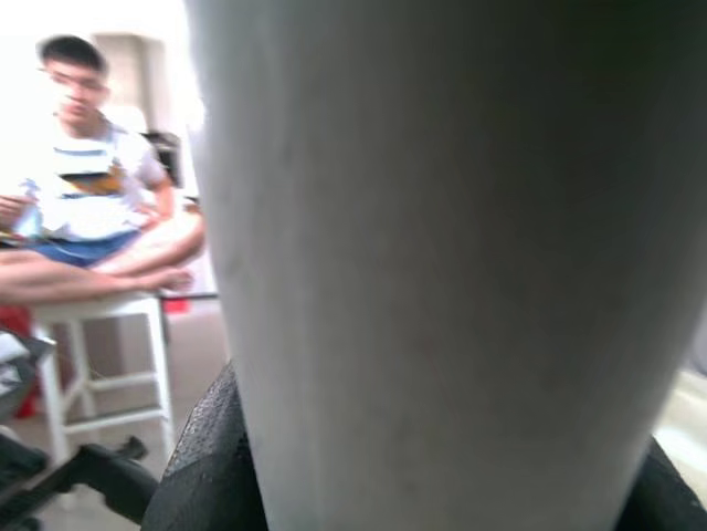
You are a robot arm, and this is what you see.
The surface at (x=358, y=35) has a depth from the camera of 0.039 m.
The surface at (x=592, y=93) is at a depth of 0.039 m.
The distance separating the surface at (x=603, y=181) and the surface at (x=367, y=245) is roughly 0.023 m.
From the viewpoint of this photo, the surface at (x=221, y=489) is 0.060 m away.
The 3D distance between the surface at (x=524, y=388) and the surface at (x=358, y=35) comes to 0.040 m.
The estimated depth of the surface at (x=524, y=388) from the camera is 0.050 m.
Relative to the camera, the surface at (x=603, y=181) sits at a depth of 0.041 m.
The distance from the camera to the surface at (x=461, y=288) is 0.045 m.
